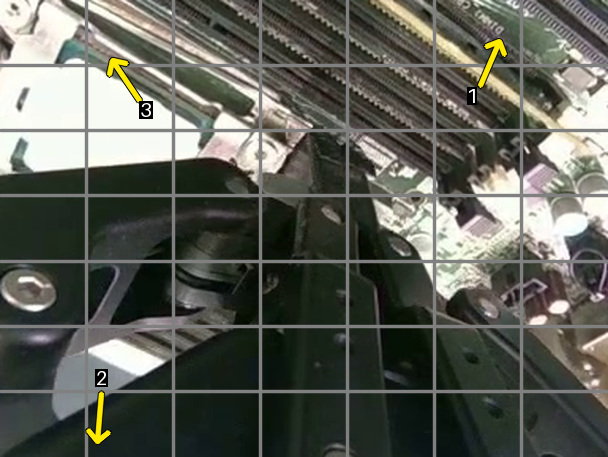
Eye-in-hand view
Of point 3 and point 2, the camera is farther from point 3.
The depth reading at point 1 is 14 cm.
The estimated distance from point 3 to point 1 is 9 cm.
